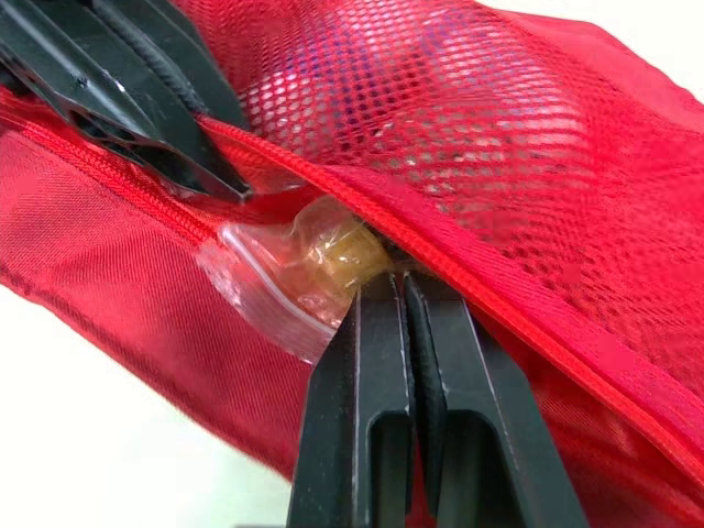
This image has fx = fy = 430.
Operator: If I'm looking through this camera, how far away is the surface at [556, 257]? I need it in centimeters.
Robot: 9.9cm
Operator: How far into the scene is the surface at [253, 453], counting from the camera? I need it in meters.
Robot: 0.097m
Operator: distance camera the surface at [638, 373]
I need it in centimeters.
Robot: 7.6cm
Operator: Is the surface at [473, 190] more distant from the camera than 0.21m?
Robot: no
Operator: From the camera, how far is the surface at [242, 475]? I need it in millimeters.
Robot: 96mm
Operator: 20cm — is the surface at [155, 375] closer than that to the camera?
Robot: yes
